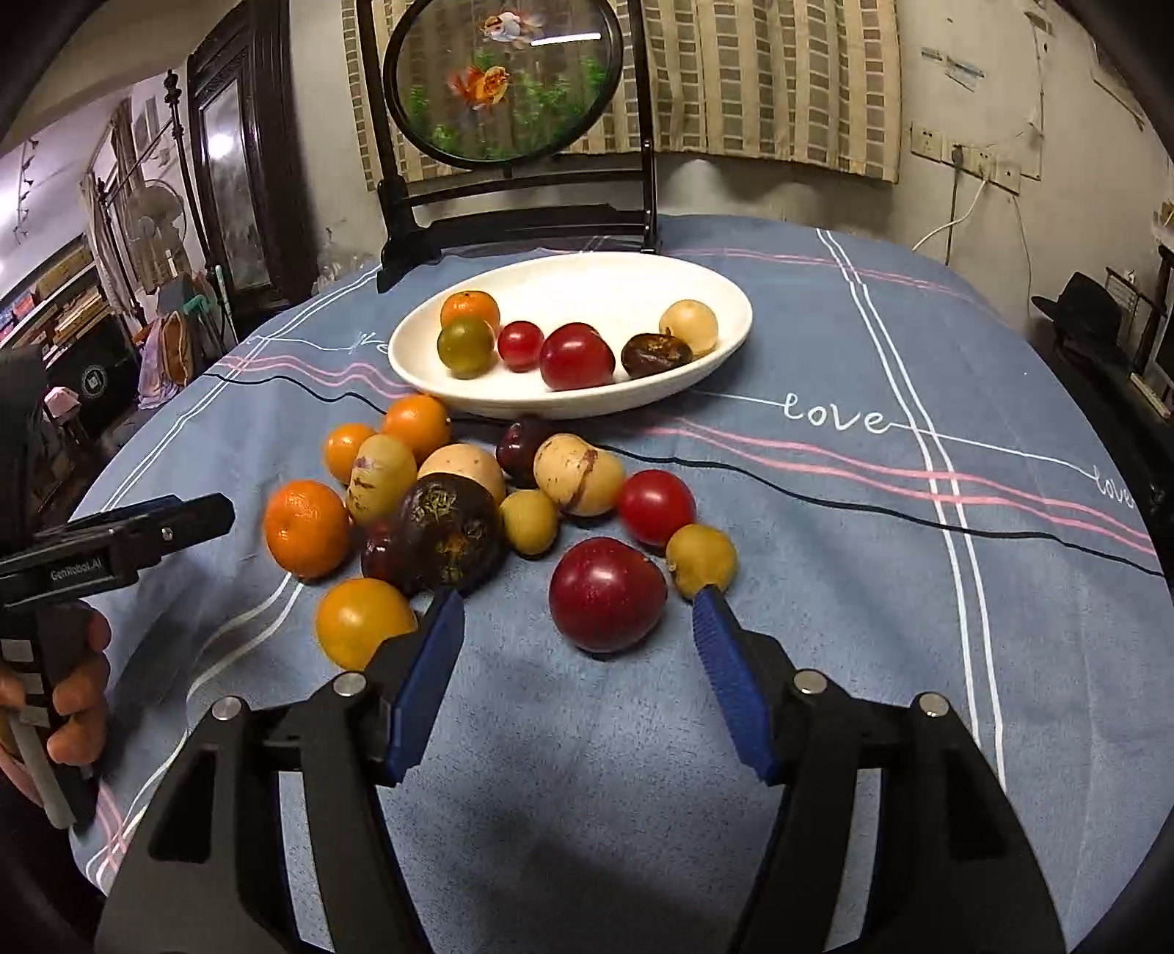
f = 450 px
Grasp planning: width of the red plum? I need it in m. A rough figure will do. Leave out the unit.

0.04

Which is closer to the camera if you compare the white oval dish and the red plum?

red plum

